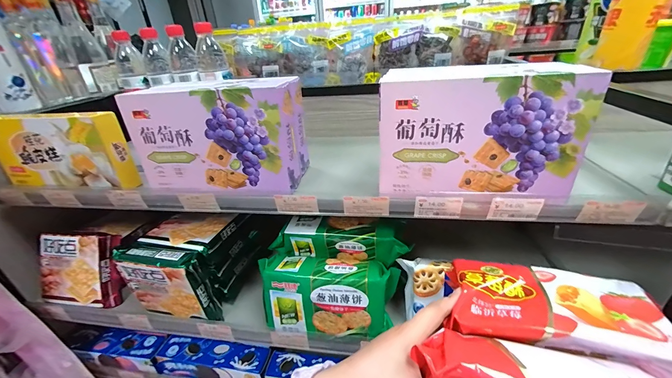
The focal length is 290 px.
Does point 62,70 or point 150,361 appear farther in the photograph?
point 62,70

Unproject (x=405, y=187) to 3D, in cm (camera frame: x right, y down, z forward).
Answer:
(8.3, -0.1, 34.3)

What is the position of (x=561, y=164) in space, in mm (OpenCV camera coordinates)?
(229, -25, 295)

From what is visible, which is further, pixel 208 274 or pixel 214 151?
pixel 208 274

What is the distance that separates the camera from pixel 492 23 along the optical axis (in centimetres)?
64.9

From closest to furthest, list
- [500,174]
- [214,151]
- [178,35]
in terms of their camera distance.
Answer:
[500,174] → [214,151] → [178,35]

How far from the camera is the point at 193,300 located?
412mm

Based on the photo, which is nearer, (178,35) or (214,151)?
(214,151)

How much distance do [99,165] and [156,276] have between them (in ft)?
0.558

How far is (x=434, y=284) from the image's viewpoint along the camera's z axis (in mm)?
378

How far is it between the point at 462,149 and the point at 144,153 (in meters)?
0.384

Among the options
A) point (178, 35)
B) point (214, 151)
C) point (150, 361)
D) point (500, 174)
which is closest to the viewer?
point (500, 174)

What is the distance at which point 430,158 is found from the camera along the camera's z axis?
1.047 feet

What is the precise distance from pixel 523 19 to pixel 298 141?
173.5 cm

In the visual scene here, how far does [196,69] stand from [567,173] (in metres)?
0.661

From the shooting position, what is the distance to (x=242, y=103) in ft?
1.092

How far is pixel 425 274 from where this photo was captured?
37.9 centimetres

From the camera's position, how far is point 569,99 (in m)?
0.267

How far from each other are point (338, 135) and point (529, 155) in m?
0.354

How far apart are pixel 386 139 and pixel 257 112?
15.1 centimetres

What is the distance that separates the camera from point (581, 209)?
314 mm

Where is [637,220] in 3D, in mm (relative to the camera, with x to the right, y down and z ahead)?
(327, 34, 314)

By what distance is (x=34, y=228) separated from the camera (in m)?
0.497
